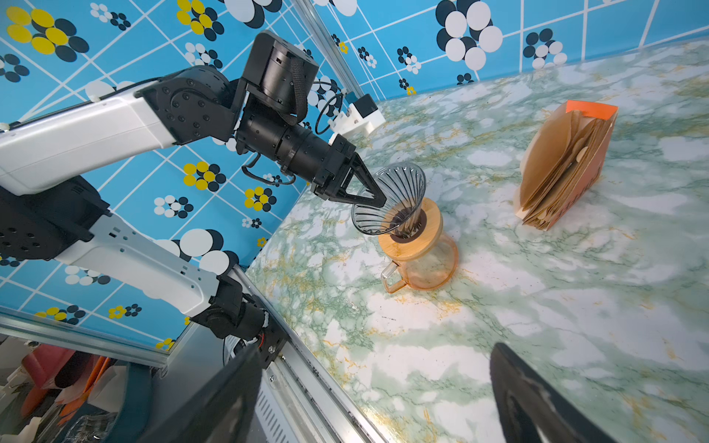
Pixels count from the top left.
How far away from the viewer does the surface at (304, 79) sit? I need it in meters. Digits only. 0.278
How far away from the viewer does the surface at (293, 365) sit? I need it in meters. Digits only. 0.457
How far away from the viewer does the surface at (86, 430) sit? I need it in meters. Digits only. 0.549
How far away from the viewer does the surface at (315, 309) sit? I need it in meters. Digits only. 0.505
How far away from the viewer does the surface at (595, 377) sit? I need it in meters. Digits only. 0.250
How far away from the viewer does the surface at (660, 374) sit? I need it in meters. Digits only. 0.229
